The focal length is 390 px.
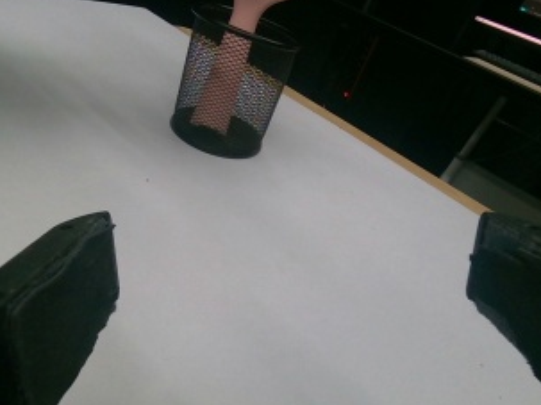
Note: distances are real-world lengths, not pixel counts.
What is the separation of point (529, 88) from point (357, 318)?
108.1cm

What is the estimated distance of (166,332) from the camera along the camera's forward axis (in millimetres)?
171

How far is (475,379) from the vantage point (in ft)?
0.70

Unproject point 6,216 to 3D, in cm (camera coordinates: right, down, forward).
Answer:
(-13.4, 0.7, 19.2)

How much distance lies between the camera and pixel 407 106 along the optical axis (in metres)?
1.70

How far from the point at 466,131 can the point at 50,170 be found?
164.8cm

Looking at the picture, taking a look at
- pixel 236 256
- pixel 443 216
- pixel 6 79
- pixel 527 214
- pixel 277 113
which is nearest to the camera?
pixel 236 256

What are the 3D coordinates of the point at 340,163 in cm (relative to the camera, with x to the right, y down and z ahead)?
(7.0, -4.0, 39.6)

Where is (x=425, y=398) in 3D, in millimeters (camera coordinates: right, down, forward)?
(76, 97, 192)

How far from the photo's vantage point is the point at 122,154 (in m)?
0.27

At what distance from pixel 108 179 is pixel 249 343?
138 millimetres

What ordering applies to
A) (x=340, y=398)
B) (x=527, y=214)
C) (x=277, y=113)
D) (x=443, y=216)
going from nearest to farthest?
(x=340, y=398), (x=443, y=216), (x=277, y=113), (x=527, y=214)

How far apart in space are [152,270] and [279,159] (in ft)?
0.60

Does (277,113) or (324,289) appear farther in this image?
(277,113)

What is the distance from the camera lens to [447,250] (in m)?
0.32

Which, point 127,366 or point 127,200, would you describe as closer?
point 127,366

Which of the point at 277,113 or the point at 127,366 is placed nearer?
the point at 127,366

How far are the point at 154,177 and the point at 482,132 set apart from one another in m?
1.60

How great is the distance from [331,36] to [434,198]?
1267 mm

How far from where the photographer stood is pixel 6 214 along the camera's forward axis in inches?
7.58

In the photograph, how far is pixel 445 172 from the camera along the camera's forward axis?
165.0 centimetres

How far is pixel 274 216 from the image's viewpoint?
0.902 ft

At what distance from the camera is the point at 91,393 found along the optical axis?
0.461ft
